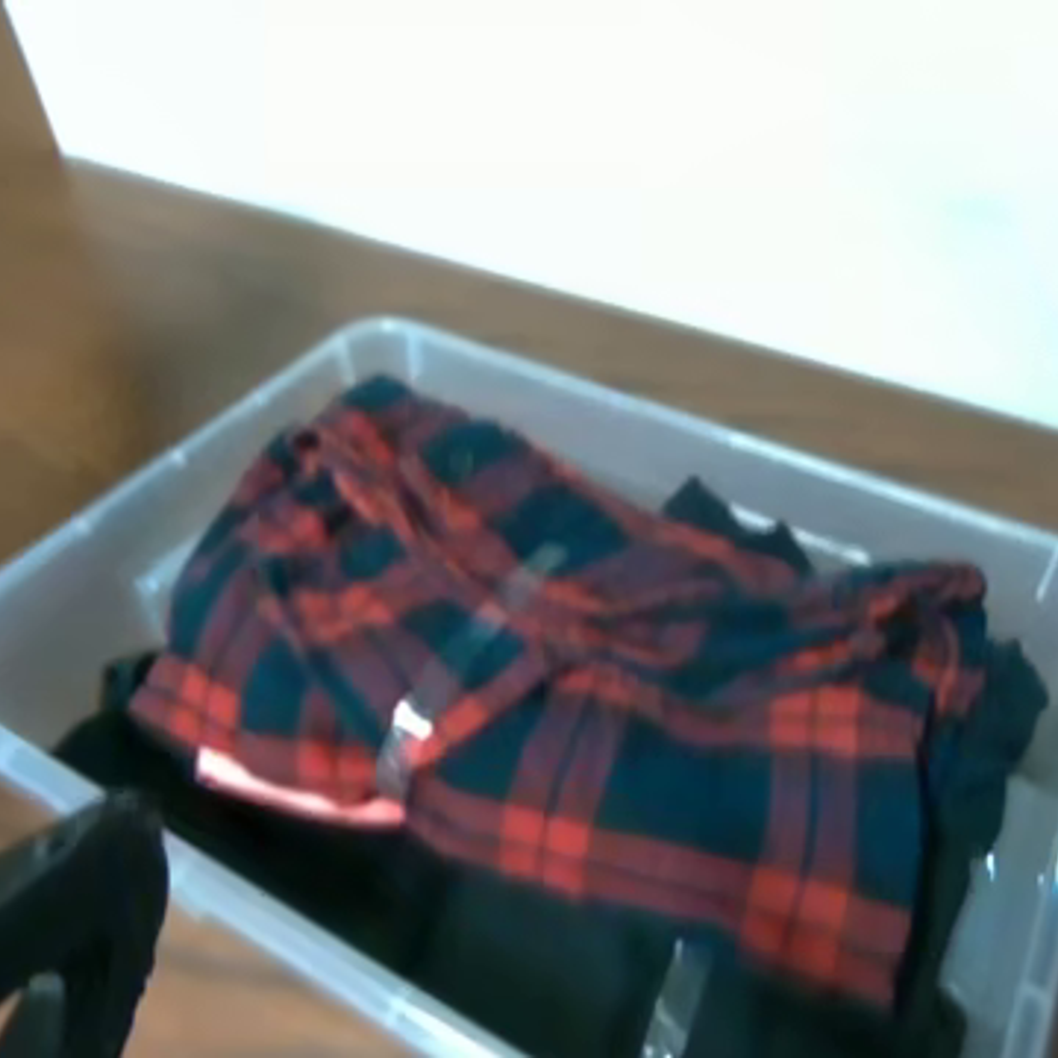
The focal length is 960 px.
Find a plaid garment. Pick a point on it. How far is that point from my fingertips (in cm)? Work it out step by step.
Where the fingertips would meet: at (630, 875), depth ≈ 9.5 cm
Plaid garment: at (689, 747), depth ≈ 31.3 cm
Ahead = object depth - fingertip depth = 31.3 - 9.5 = 21.8 cm
Right of the fingertips ≈ 1.9 cm
Down from the fingertips ≈ 3.8 cm
Straight-line distance = sqrt(ahead^2 + right^2 + down^2) = sqrt(21.8^2 + 1.9^2 + 3.8^2) = 22.2 cm
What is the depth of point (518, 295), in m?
0.778
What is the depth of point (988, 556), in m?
0.394
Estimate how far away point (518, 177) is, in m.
0.737
